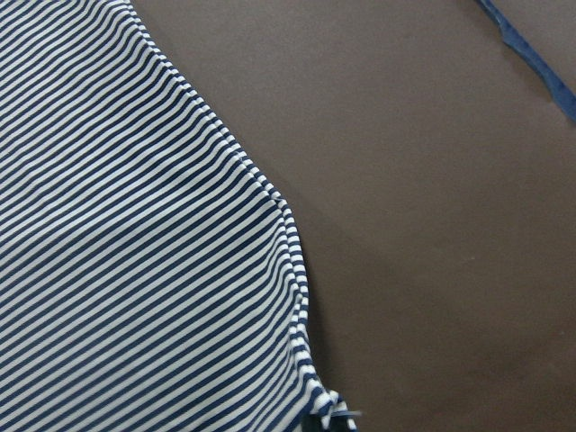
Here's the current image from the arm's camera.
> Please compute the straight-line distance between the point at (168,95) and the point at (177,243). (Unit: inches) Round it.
4 inches
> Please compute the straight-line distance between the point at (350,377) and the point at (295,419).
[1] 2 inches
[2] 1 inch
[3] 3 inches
1
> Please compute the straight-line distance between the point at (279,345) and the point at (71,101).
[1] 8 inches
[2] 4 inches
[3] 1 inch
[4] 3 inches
1
